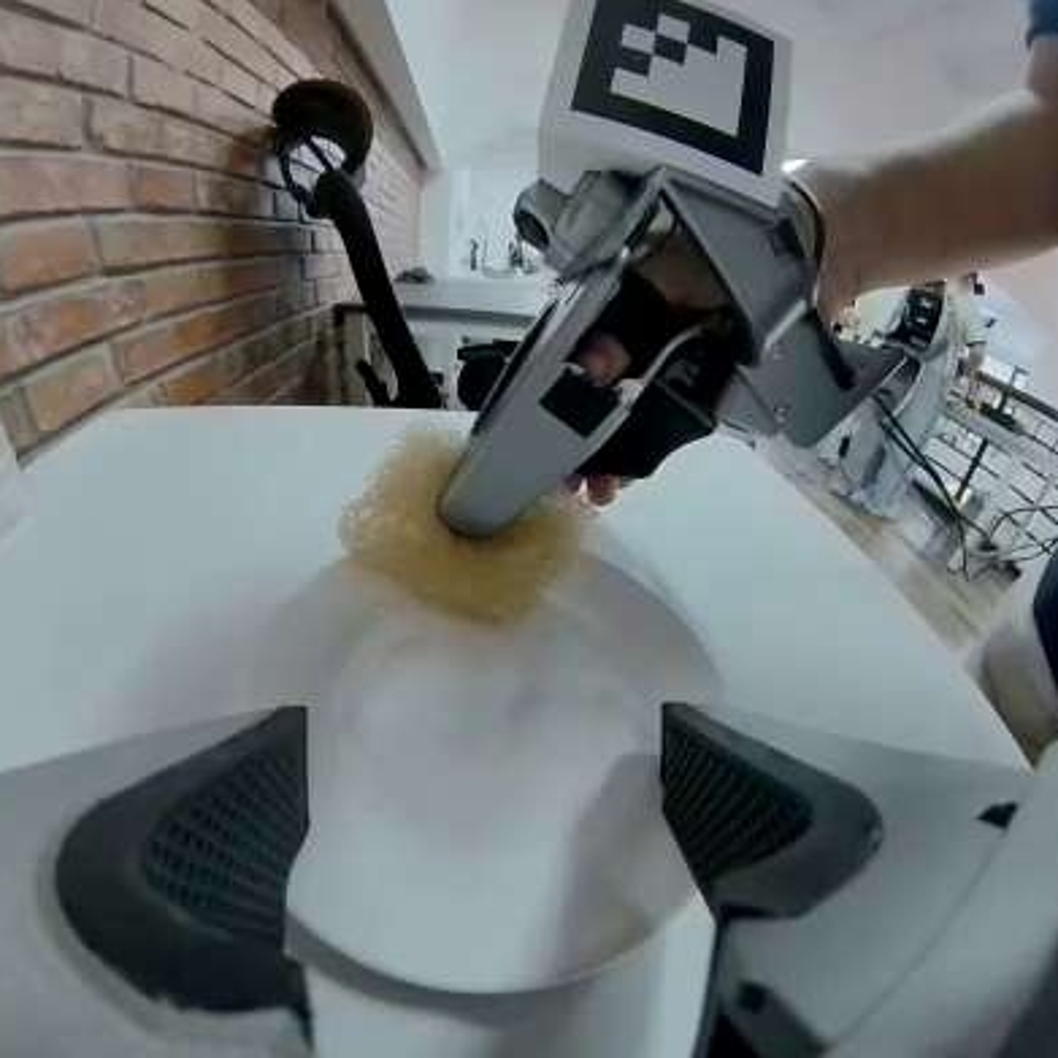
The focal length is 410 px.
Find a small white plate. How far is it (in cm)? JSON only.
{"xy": [488, 756], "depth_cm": 10.8}
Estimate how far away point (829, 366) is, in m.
0.12
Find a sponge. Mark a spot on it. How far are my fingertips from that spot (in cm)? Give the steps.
Where the fingertips would meet: pixel (519, 702), depth ≈ 11.0 cm
Sponge: pixel (455, 542), depth ≈ 15.6 cm
Forward = object depth - fingertip depth = 15.6 - 11.0 = 4.6 cm
Right of the fingertips ≈ -2.2 cm
Down from the fingertips ≈ -4.3 cm
Total distance = √(forward² + right² + down²) = √(4.6² + (-2.2)² + (-4.3)²) = 6.7 cm
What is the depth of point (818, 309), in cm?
11.6
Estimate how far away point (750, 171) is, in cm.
9.0
